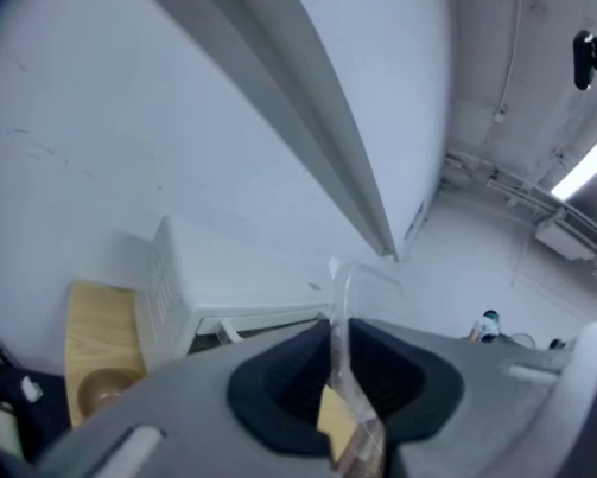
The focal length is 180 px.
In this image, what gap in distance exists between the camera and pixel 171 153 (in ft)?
1.252

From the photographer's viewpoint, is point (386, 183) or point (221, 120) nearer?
point (221, 120)

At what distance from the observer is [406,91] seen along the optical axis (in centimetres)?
55.2

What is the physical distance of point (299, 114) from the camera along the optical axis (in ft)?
1.826

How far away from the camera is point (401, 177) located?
96.7 centimetres

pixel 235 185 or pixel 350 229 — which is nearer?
pixel 235 185

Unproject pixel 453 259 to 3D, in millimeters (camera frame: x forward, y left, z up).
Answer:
(2320, -2585, -367)

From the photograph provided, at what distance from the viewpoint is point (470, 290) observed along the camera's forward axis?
205.7 centimetres

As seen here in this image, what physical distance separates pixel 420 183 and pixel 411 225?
2.362ft

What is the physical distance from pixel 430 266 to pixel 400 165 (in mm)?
2482

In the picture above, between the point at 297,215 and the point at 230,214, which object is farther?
the point at 297,215

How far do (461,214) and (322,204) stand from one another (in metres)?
3.166

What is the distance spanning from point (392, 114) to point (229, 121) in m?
0.627

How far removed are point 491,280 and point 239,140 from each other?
12.201 feet

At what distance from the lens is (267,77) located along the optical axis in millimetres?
424

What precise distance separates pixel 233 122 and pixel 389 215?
1102 millimetres

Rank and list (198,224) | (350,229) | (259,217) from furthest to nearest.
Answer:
(350,229) → (259,217) → (198,224)

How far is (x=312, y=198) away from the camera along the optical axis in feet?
2.664

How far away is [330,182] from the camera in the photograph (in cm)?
84.5

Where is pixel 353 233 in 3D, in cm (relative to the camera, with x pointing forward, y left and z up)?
(126.2, -39.7, 4.3)

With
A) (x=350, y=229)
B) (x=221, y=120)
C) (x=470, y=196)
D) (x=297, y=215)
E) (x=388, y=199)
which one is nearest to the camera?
(x=221, y=120)

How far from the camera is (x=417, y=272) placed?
8.549 ft

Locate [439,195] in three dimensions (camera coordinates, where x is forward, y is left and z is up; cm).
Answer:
(266.3, -262.2, 83.2)
